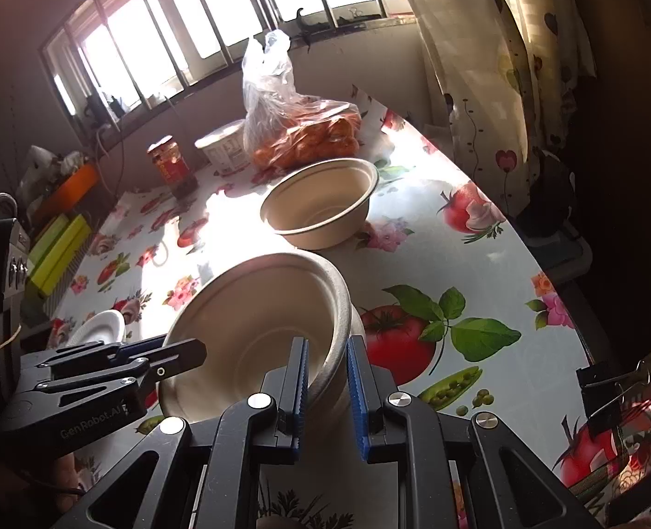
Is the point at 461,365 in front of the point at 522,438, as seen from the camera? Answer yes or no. no
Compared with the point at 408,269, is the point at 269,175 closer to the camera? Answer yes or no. no
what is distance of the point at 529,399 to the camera ~13.3 centimetres
